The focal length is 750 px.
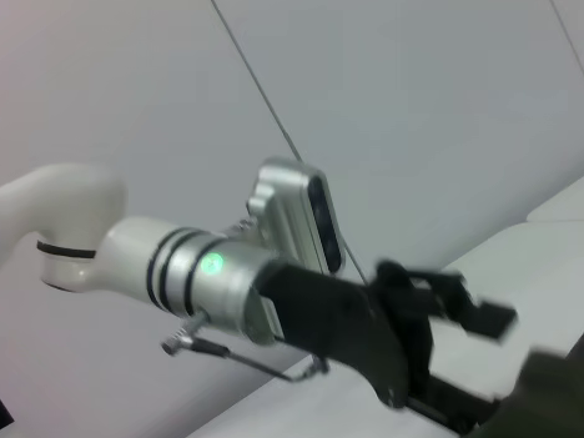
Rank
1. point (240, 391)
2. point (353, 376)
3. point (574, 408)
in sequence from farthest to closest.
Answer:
point (240, 391) → point (353, 376) → point (574, 408)

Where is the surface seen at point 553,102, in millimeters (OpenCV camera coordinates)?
(333, -148, 952)

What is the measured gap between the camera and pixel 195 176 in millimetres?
833

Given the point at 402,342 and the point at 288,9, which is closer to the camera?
the point at 402,342

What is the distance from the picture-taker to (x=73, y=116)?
79.7 cm

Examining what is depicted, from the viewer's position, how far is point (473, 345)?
62.3 centimetres

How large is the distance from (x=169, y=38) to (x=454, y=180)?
1.220 feet

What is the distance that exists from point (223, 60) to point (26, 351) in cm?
36.8

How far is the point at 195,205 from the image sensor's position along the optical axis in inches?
32.79

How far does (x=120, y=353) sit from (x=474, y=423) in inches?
18.54

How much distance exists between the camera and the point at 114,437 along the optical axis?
2.661ft

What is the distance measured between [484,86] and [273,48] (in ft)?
0.88

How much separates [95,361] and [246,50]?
37.2cm

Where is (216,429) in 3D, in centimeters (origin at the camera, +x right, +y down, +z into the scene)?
(-7.6, 21.3, 76.9)

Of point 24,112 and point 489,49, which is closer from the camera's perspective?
point 24,112

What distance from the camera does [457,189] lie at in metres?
0.92

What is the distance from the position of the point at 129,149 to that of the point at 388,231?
0.31 meters

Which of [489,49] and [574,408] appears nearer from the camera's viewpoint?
[574,408]

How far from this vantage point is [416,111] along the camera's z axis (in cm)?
90.4

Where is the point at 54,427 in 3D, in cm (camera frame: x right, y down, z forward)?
(-24.4, 21.5, 79.8)

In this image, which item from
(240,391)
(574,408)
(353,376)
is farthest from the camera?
(240,391)

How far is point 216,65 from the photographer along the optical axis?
838 mm

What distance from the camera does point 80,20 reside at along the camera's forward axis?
797 millimetres
